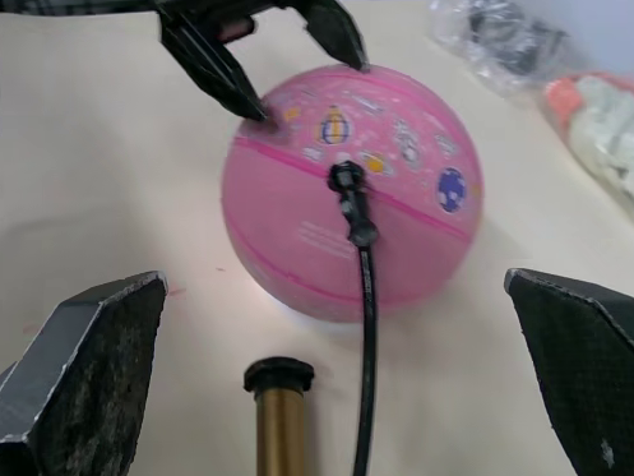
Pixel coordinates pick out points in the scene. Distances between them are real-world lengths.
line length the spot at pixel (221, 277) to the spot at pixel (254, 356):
7.7 cm
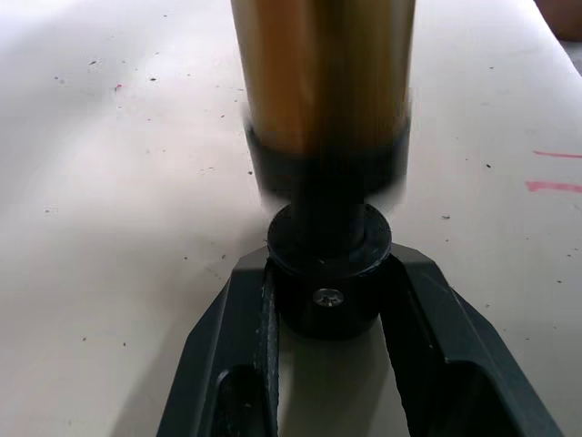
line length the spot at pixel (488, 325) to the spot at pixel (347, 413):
3.8 cm
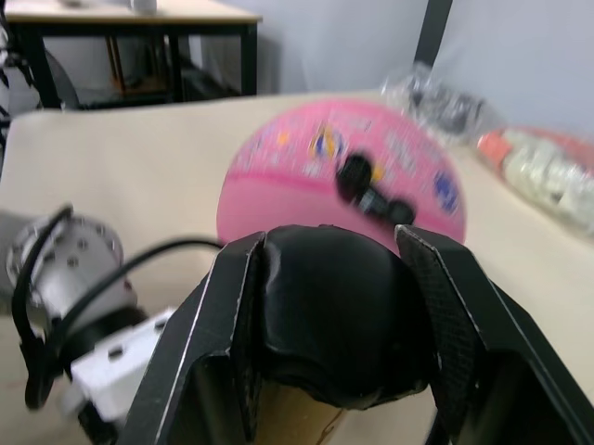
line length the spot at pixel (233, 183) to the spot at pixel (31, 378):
15.5 cm
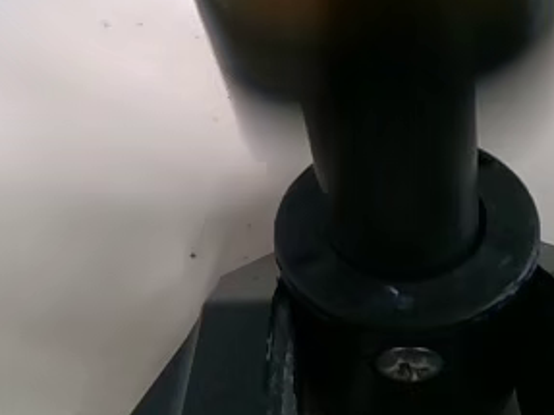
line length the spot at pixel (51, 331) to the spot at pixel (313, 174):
4.3 cm
